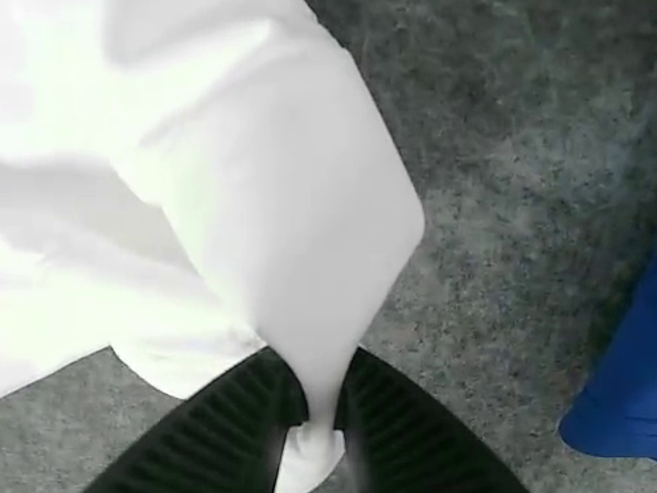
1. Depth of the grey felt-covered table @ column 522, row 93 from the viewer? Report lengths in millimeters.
172 millimeters
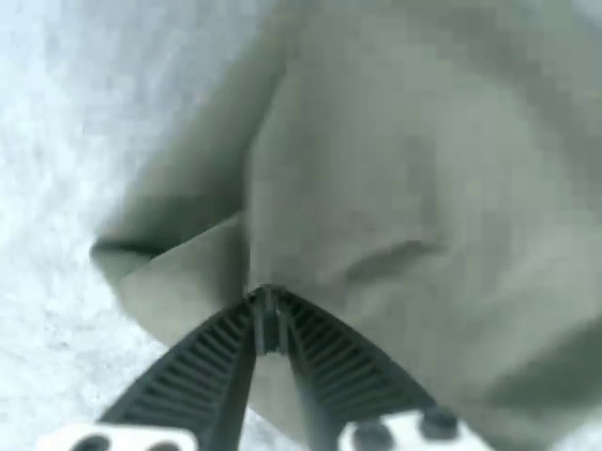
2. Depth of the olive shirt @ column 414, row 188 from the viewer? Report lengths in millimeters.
135 millimeters
